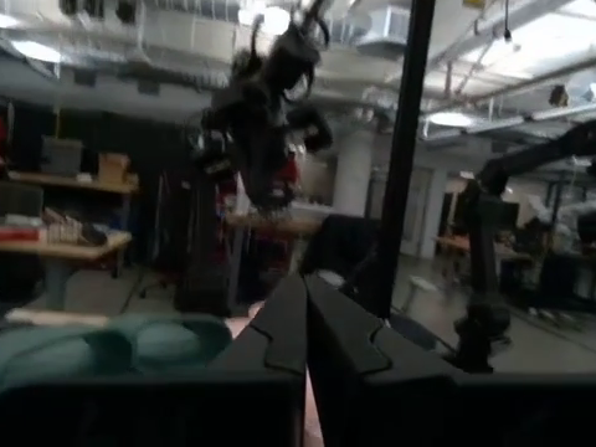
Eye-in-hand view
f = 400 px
Input: From the camera, how far is the point at (451, 164) (m)?
Output: 5.32
Input: How far is the point at (103, 90) away from the point at (451, 164) (m)?
Output: 4.53
Input: What's the length of the vector from the point at (318, 209) to the point at (61, 132) (m)?
Output: 3.76
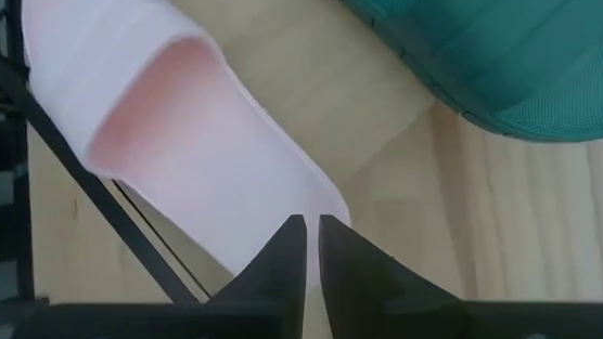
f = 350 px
Input: From the camera, how far is the point at (394, 175) (m)?
Output: 0.37
Input: How far is the point at (377, 135) away from the point at (394, 175) (m)?
Output: 0.15
Input: What's the length of the vector from the point at (430, 284) to the point at (138, 211) (m)?
Output: 0.20
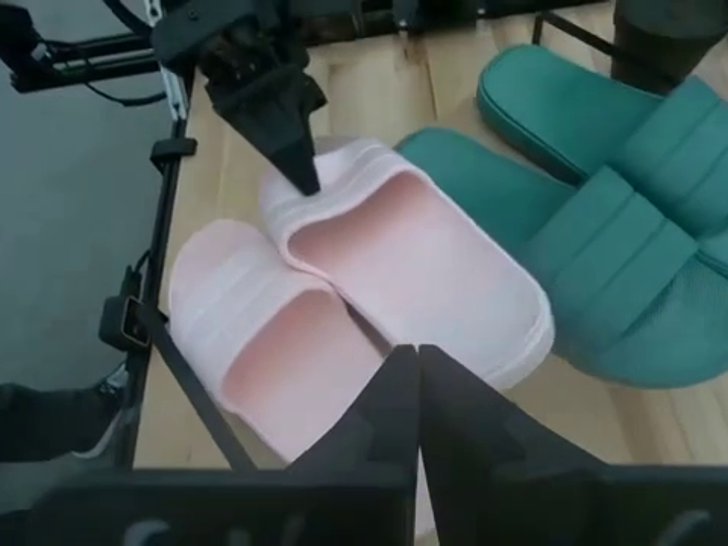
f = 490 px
Input: From the camera, how far is the point at (727, 423) (m)?
Output: 0.41
Input: How far is the point at (90, 81) away from the point at (208, 442) (m)?
Output: 0.63
Input: What's the length of the vector from the point at (695, 360) to the point at (467, 439) (m)?
Output: 0.28
